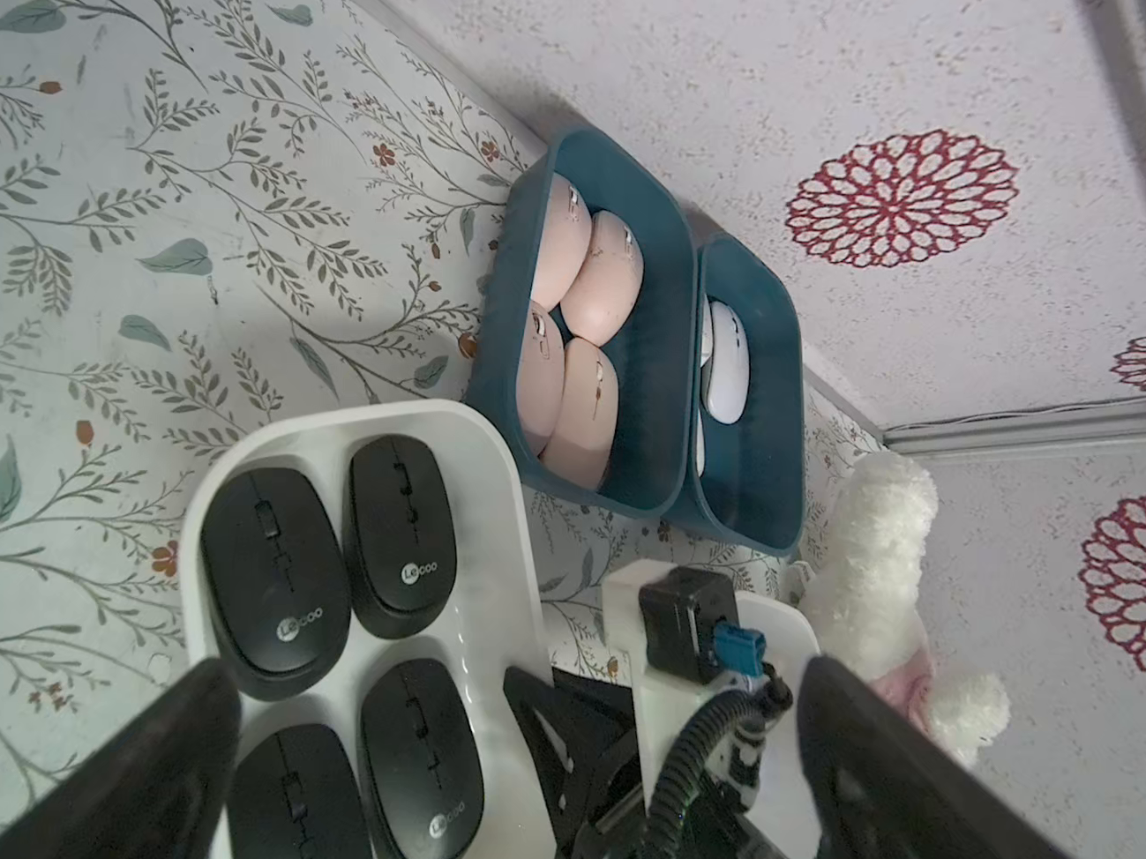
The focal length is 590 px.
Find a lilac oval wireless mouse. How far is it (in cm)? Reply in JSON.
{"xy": [600, 300], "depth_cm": 45.1}
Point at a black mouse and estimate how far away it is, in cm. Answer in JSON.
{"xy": [418, 737], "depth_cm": 29.3}
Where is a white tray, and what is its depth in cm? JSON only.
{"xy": [483, 638], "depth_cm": 34.1}
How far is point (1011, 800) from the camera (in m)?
0.667
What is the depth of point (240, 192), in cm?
31.9
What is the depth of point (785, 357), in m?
0.579
